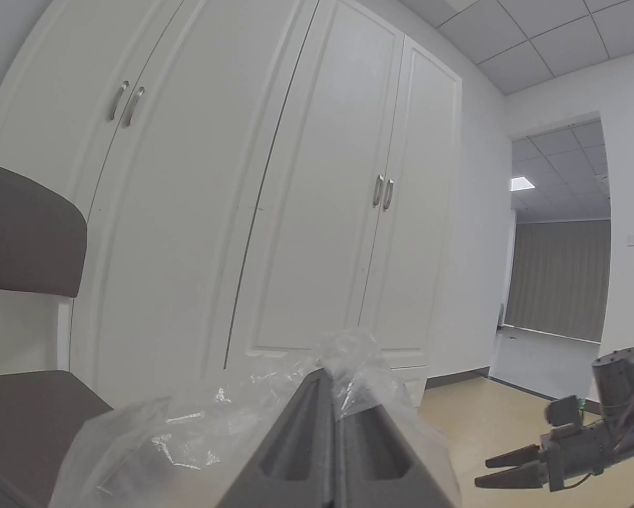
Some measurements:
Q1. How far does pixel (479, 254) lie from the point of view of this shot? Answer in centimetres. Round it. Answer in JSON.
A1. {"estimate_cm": 206}

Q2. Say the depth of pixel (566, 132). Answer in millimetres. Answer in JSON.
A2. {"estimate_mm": 2390}

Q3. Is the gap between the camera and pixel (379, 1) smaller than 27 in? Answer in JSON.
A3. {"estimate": false}

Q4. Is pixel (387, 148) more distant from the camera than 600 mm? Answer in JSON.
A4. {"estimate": true}

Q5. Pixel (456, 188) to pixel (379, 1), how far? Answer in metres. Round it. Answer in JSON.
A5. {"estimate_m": 1.70}

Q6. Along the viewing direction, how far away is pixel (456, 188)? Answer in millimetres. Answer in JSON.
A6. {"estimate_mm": 1040}

